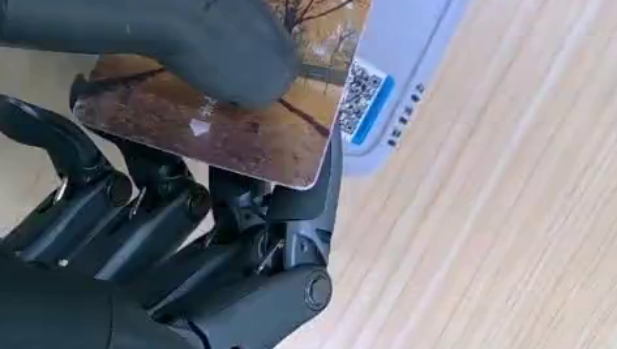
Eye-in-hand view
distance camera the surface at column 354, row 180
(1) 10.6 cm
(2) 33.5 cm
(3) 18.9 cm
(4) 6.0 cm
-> (3) 18.9 cm
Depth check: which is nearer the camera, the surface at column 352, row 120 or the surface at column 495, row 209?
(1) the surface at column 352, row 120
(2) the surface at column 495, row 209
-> (1) the surface at column 352, row 120
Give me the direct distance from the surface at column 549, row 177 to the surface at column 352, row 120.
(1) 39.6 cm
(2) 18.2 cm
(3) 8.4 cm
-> (3) 8.4 cm
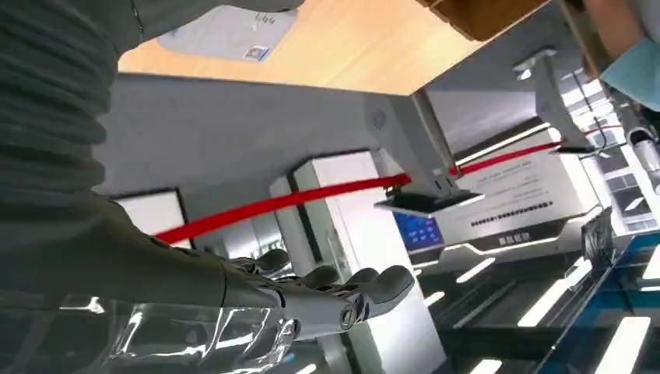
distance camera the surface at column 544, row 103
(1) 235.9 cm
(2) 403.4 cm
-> (1) 235.9 cm
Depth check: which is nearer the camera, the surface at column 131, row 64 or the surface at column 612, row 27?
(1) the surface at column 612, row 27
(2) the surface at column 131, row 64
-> (2) the surface at column 131, row 64
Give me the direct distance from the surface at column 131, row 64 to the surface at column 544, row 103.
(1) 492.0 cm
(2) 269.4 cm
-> (2) 269.4 cm
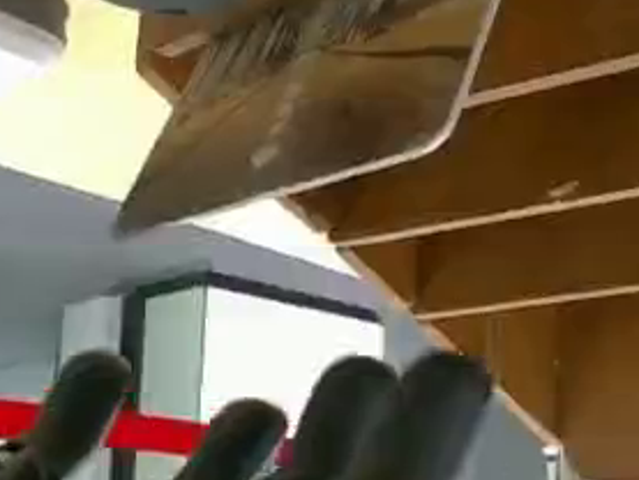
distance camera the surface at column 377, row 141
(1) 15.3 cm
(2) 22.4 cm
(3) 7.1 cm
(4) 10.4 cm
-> (4) 10.4 cm
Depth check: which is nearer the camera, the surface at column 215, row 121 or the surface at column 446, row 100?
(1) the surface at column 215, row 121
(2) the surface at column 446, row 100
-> (2) the surface at column 446, row 100
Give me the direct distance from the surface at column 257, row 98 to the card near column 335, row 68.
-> 1.3 cm
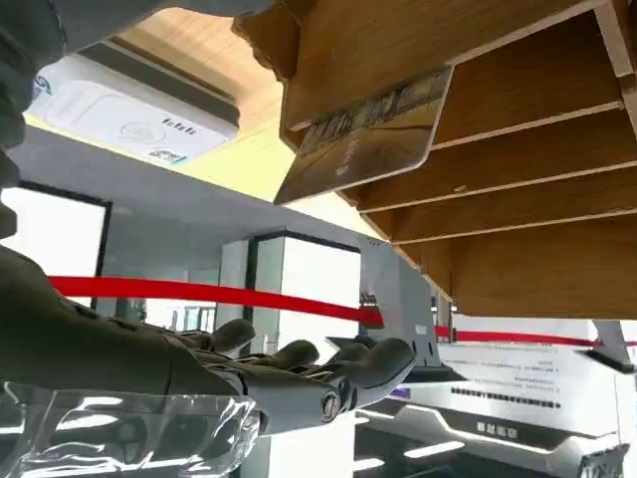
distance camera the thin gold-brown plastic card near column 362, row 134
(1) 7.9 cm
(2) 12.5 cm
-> (2) 12.5 cm
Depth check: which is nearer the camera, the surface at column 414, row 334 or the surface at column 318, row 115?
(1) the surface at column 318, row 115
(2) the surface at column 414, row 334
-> (1) the surface at column 318, row 115
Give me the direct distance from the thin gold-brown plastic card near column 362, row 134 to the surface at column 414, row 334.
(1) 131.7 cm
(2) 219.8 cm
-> (1) 131.7 cm
